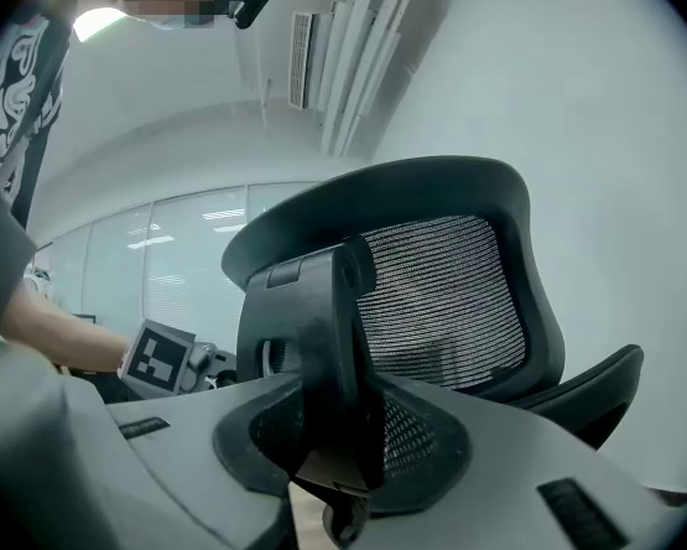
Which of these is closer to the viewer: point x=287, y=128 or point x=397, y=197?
point x=397, y=197

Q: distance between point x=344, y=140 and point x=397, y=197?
2.10 metres

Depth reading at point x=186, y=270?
1.35 metres

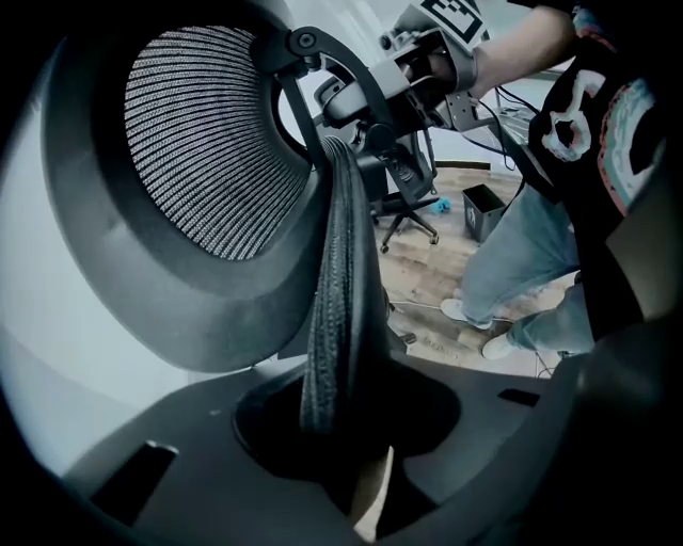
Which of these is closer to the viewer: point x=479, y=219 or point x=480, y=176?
point x=479, y=219

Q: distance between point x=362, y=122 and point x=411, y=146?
0.73 metres

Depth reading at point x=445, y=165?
1.45 metres

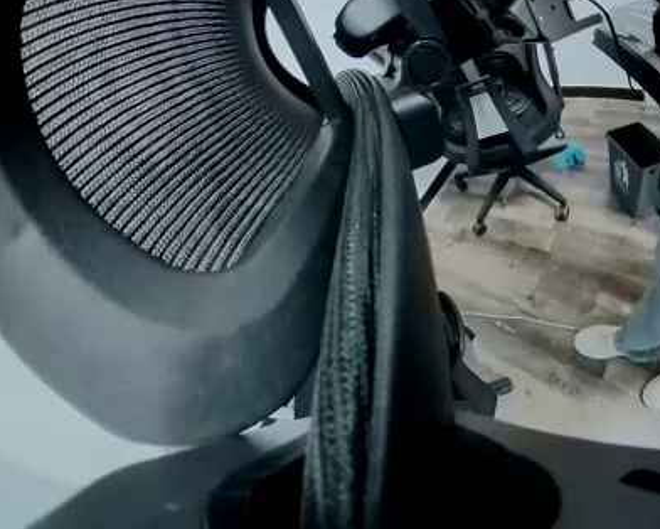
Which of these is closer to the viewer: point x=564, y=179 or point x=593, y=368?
point x=593, y=368

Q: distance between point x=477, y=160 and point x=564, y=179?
0.61 metres

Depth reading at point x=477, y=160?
0.77 metres

